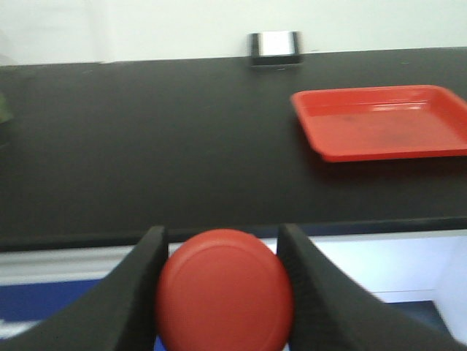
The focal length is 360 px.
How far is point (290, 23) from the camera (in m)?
1.075
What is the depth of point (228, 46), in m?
1.111
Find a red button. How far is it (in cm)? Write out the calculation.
Pixel: (224, 294)
Edges: (157, 290), (291, 290)
Size in pixels = 291 - 157 = 134 px
Actual size ~ 3.7 cm
Depth = focal length * actual size / size in pixels = 360 * 3.7 / 134 = 9.9 cm
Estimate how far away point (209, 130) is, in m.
0.736
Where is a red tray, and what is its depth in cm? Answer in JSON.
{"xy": [406, 121], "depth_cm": 72.6}
